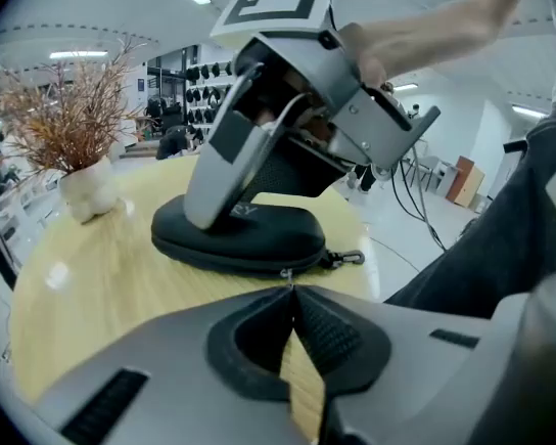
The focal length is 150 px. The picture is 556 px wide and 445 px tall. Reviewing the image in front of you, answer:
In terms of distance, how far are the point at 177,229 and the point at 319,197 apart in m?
0.22

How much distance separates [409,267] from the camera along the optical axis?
114.0 cm

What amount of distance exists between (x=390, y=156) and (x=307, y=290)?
11.0cm

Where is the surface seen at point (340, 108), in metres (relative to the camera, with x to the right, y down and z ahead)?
(0.042, -0.078, 0.085)

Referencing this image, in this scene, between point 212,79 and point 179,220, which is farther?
point 212,79

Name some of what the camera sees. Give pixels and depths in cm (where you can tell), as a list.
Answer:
- metal clip (353, 256): 15.9 cm
- black glasses case (238, 242)

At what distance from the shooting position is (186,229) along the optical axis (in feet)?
0.39

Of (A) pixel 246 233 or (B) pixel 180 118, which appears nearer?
(A) pixel 246 233

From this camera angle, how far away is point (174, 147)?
1734 mm

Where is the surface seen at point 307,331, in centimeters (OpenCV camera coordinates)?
(1.4, 5.7, 7.1)

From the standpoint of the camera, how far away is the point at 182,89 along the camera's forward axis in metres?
3.10

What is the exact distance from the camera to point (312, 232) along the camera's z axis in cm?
13.1

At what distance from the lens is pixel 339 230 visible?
19.8 cm

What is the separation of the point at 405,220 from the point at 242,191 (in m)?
2.30

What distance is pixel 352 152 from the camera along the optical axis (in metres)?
0.10

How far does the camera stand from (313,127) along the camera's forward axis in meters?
0.12

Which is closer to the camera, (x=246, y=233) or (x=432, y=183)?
(x=246, y=233)

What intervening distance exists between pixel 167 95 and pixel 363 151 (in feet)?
18.77
